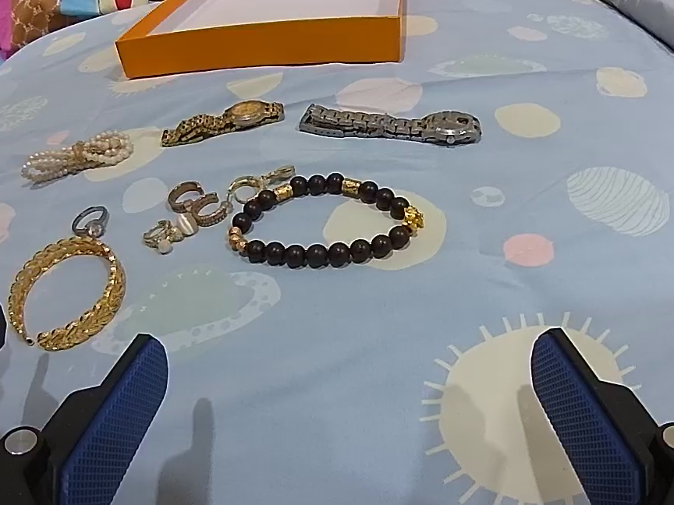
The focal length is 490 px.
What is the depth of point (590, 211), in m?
0.19
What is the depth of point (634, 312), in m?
0.15
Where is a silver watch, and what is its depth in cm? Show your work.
Location: (445, 126)
Edges: (300, 120), (480, 130)
Apparent span = sqrt((480 - 300)**2 + (130 - 120)**2) = 180 px
Actual span ~ 9.5 cm
Depth = focal length * actual span / apparent span = 490 * 9.5 / 180 = 25.9 cm
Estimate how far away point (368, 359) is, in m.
0.15
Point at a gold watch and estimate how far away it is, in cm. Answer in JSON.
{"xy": [241, 115], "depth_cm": 25.8}
